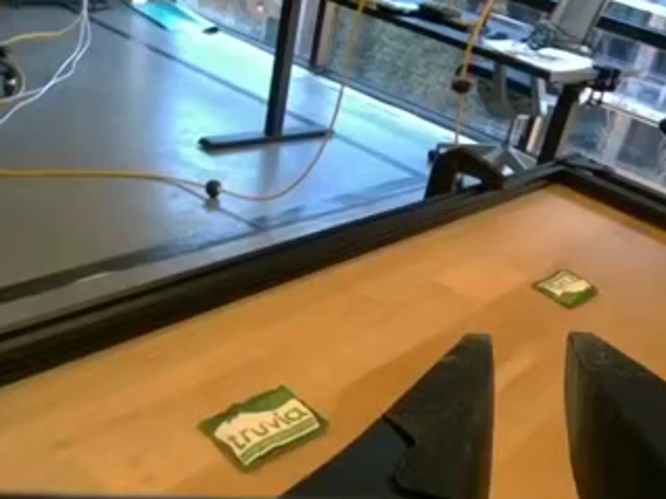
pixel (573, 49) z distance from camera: 8.2 feet
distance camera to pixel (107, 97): 10.8 feet
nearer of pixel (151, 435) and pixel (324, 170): Pixel (151, 435)
